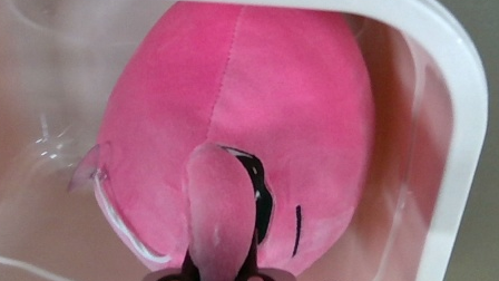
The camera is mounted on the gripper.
Q: Quick check: the plush wider than 21 cm?
A: no
Q: Can you measure the plush @ (236, 132) to the box @ (13, 45) (cm)?
A: 24.9 cm
Q: depth of the plush
In cm, please.
A: 16.2 cm
